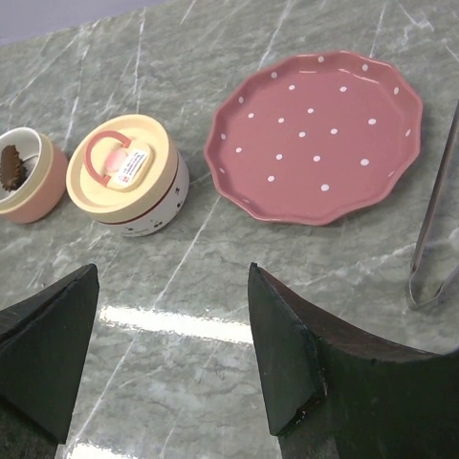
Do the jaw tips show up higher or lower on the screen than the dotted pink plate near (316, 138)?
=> lower
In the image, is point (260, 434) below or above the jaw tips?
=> below
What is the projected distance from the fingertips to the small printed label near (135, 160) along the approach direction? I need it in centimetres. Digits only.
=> 20.0
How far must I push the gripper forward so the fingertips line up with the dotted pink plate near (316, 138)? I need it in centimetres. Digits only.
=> 21.8
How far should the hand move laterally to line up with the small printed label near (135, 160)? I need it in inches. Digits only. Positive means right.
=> -1.7
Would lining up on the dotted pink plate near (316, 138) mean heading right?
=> yes
